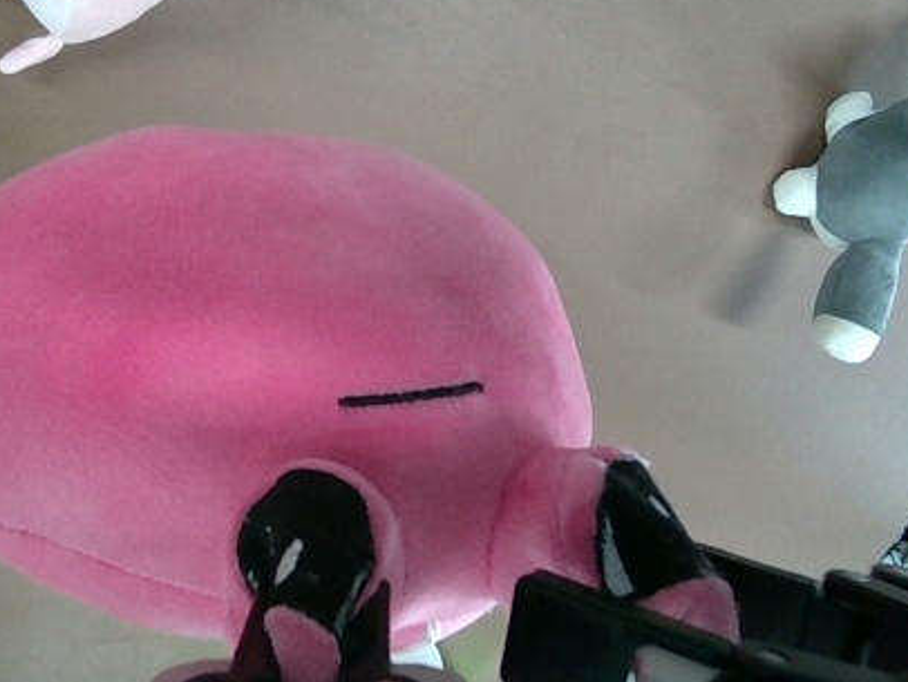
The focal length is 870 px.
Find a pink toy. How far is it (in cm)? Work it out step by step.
Position in the image: (206, 367)
Edges: (54, 587), (559, 302)
Apparent size = sqrt((559 - 54)^2 + (587 - 302)^2) = 580 px
True size: about 12.0 cm
Depth = focal length * true size / apparent size = 870 * 12.0 / 580 = 18.0 cm
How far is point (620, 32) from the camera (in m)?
0.595
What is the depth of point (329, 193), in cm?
18.7
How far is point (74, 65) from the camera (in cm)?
46.7
